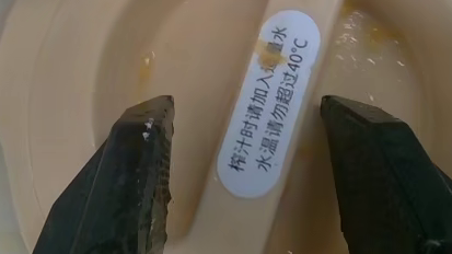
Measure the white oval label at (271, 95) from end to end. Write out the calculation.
Physical size ≈ 4.0 cm
Edges: (239, 196), (298, 11)
Size in pixels = √((298 - 239)² + (196 - 11)²) = 194 px
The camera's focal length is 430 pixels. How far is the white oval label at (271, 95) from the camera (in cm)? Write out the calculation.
Distance from the camera = focal length × physical size / size in pixels = 430 × 4.0 / 194 = 8.9 cm
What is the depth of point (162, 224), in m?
0.087
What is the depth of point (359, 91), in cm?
10.2
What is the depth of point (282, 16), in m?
0.091
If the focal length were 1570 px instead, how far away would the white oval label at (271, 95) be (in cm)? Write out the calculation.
Distance from the camera = focal length × physical size / size in pixels = 1570 × 4.0 / 194 = 32.4 cm
